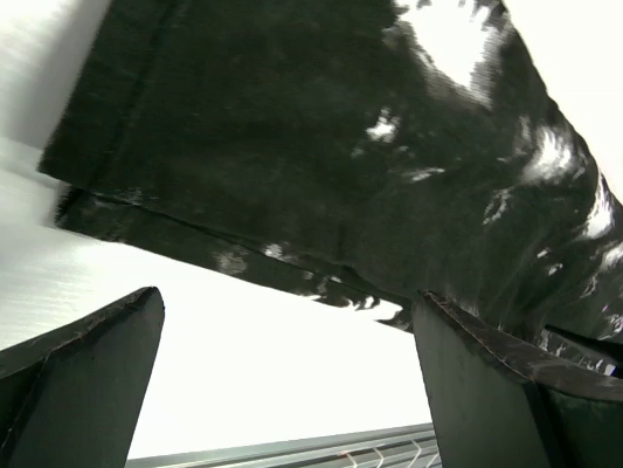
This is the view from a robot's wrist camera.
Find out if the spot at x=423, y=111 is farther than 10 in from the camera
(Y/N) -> N
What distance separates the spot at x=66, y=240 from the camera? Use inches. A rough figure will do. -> 6 in
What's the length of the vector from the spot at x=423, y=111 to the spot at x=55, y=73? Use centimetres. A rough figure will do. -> 13 cm
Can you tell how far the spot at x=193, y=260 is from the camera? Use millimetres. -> 180 mm
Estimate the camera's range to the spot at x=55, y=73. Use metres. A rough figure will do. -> 0.12 m
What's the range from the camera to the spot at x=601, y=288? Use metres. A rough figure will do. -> 0.55 m
